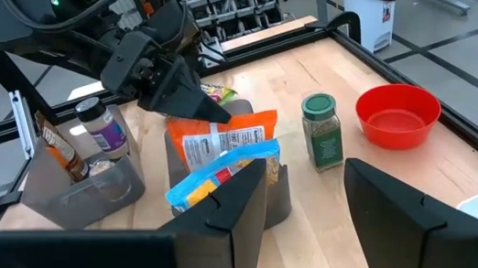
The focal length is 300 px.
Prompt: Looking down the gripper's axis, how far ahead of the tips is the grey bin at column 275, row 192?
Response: 19.9 cm

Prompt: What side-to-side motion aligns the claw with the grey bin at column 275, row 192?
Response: left by 1.2 cm

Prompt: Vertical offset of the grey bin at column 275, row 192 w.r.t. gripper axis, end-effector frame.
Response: down by 14.7 cm

